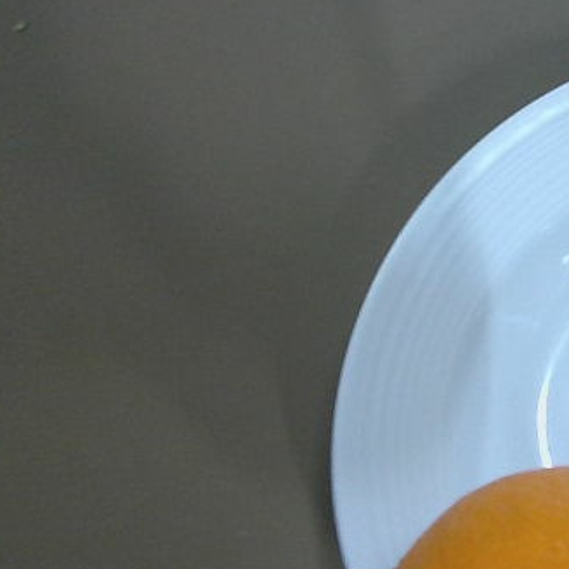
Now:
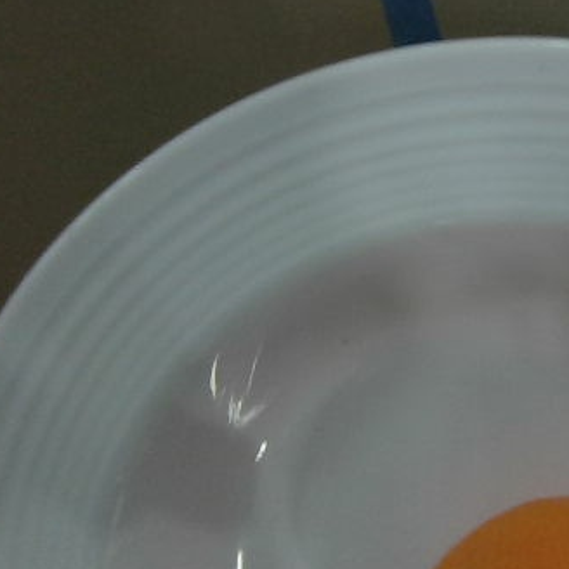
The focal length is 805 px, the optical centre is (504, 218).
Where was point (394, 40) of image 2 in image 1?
out of view
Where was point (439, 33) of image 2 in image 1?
out of view
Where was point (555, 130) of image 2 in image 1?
out of view
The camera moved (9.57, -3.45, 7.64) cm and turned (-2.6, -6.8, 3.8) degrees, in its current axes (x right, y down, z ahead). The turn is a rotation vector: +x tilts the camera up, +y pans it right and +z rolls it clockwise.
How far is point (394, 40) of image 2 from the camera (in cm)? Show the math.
In image 1: out of view, so can't triangulate
Estimated depth ≈ 17.1 cm
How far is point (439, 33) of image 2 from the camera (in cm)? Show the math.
In image 1: out of view, so can't triangulate
Estimated depth ≈ 17.0 cm
